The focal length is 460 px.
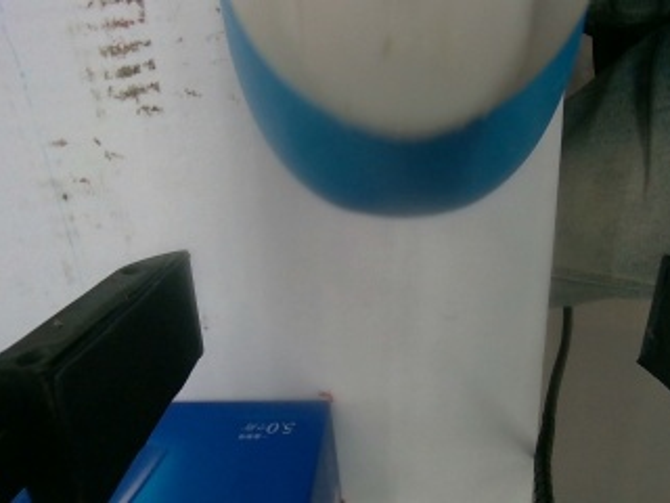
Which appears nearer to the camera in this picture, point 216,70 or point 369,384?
point 216,70

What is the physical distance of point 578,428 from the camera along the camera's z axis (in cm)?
105.3

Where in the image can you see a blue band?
(403, 166)

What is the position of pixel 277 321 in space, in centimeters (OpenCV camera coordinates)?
(-3.6, 4.5, 29.7)

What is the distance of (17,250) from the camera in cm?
30.2

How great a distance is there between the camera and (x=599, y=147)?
0.36 metres

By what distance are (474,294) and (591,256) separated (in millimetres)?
155

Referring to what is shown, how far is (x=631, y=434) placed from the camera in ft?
3.43

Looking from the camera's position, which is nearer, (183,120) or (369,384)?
(183,120)

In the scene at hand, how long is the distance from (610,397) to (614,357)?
10.8 cm

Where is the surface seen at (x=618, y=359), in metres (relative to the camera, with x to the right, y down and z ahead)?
(0.652, 0.248, 0.986)

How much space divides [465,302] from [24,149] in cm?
27.8

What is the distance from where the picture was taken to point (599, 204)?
353 mm

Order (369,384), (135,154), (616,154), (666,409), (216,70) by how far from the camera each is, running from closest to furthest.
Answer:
(216,70), (135,154), (369,384), (616,154), (666,409)

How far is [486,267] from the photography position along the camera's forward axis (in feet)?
0.88

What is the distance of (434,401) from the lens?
0.992 feet

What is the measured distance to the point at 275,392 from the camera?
1.031 ft

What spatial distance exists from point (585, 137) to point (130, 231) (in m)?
0.35
